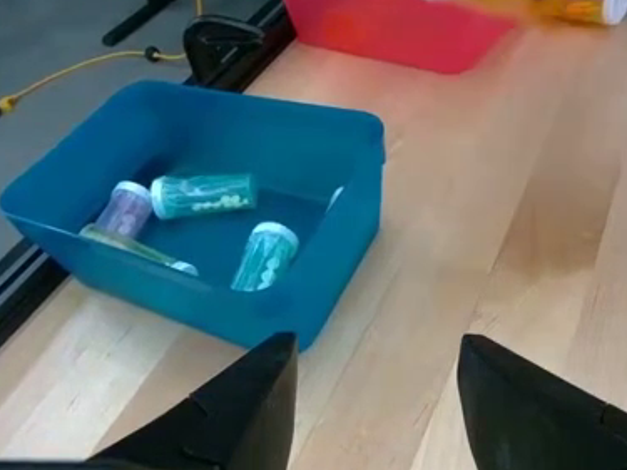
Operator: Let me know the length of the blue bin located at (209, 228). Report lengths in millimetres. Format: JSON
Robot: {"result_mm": 203}
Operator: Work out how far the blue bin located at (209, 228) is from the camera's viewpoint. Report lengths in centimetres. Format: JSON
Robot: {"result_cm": 34.7}
